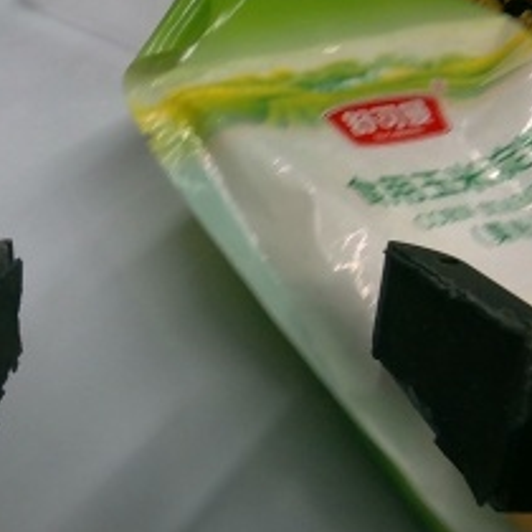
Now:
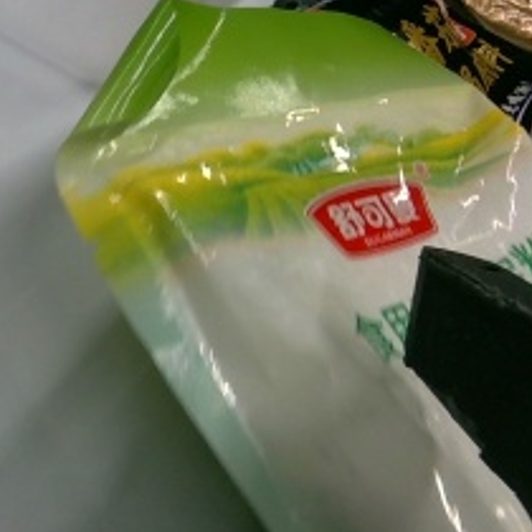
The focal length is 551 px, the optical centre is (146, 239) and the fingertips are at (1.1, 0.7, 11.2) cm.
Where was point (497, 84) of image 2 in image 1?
out of view
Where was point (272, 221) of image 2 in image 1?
[289, 120]
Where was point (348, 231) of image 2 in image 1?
[360, 129]
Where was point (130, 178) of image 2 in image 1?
[177, 93]
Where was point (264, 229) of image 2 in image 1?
[281, 124]
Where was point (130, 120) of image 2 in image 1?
[177, 53]
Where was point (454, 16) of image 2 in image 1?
out of view
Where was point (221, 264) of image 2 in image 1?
[239, 139]
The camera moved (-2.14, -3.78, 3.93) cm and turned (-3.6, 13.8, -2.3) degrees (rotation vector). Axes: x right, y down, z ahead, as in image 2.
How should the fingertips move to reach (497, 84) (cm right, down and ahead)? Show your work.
Same point in image 1: out of view, so can't triangulate
Depth ≈ 23.5 cm
Right of the camera ≈ 15.1 cm
Down from the camera ≈ -6.7 cm
From the fingertips = (right, down, depth) − fingertips = (15.1, -6.7, 23.5) − (1.1, 0.7, 11.2) = (14.0, -7.4, 12.3) cm
Would closing now pinch that exact spot? no
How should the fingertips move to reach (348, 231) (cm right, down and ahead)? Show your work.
Same point in image 1: (360, 129)
Lens distortion: small
With the camera's turn undone = (360, 129) rotated by (3.6, -13.8, 2.3) degrees = (224, 106)
Parallax in y = 106 − 231 = -125 px
Pixels from centre = 106 − 239 = -133 px
Depth = (focal length × move down − pixels from centre × move ahead) / parallax = (551 × (-3.78) − (-133) × 3.93) / (-125) = (-2082.78 − (-522.69)) / (-125) = -1560.09 / (-125) = 12.5 cm
Right of the camera = (x − centre x) × depth / focal length = (348 − 146) × 12.5 / 551 = 4.6 cm
Down from the camera = (y − centre y) × depth / focal length = (231 − 239) × 12.5 / 551 = -0.2 cm
From the fingertips = (right, down, depth) − fingertips = (4.6, -0.2, 12.5) − (1.1, 0.7, 11.2) = (3.5, -0.9, 1.3) cm
Would closing now pinch that exact spot? maybe
